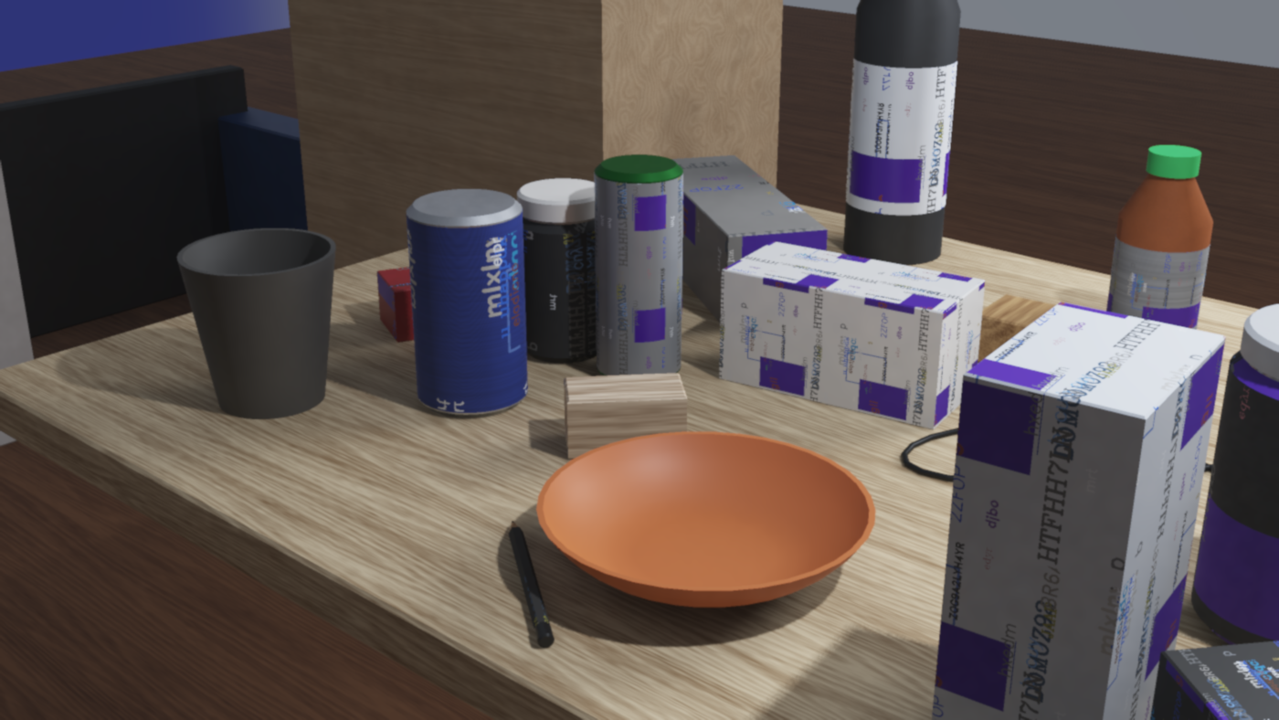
> The jar at pixel [559, 270] — depth? Report lengths in cm. Answer in a sentence.
The range from the camera to the jar at pixel [559, 270] is 90.6 centimeters.
> From where the camera stands, is the block at pixel [621, 408] or point [1099, 572] closer? Answer in a sentence.
Between point [1099, 572] and the block at pixel [621, 408], the nearer to the camera turns out to be point [1099, 572].
> Say the depth of point [1174, 499]. Report lengths in cm. Answer in a sentence.
As far as I can tell, point [1174, 499] is 51.9 centimeters from the camera.
> Say the depth of point [184, 336]. Report lengths in cm. Answer in a sentence.
The distance between the camera and point [184, 336] comes out to 98.0 centimeters.
> Please tell me the depth of the can at pixel [639, 264] as seen from the camera. Report lengths in cm. Answer in a sentence.
The can at pixel [639, 264] has a depth from the camera of 86.9 centimeters.
